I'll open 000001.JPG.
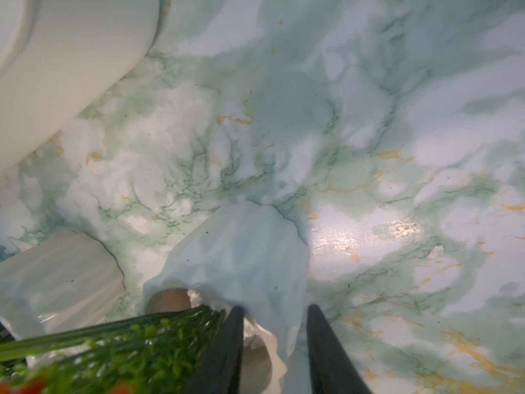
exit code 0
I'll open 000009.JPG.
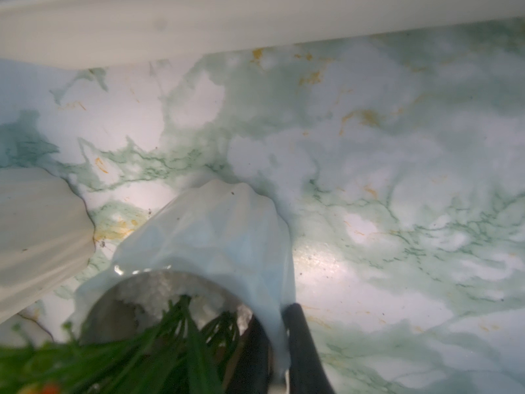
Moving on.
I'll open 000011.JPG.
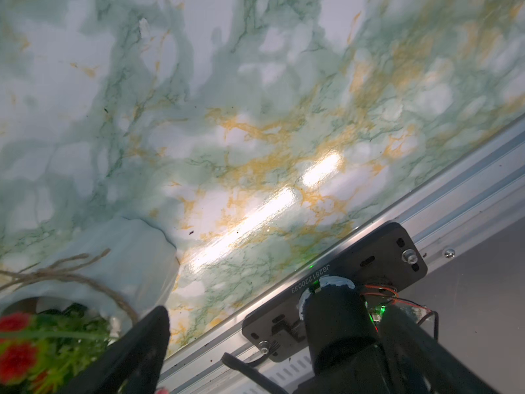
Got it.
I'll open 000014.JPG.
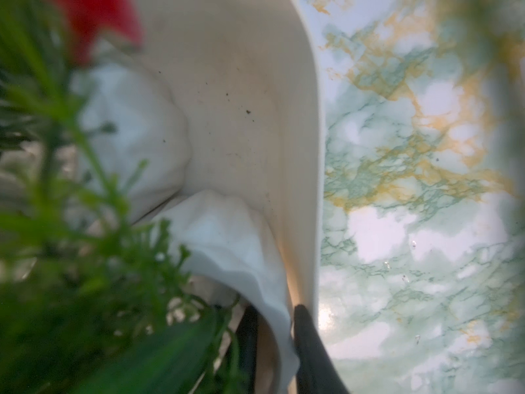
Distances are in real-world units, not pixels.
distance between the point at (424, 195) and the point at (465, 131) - 5 centimeters
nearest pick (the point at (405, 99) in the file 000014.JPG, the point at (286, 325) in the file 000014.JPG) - The point at (286, 325) in the file 000014.JPG
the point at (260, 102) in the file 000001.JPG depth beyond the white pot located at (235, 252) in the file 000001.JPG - 3 centimeters
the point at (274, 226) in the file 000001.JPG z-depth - 15 centimeters
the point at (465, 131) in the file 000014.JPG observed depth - 16 centimeters
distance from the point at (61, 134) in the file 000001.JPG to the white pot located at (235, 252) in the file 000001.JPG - 19 centimeters
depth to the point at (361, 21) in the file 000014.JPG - 14 centimeters
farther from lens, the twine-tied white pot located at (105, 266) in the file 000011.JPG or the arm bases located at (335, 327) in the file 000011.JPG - The arm bases
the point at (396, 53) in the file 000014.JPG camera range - 15 centimeters
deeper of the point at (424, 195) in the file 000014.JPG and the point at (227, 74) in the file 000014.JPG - The point at (424, 195) in the file 000014.JPG
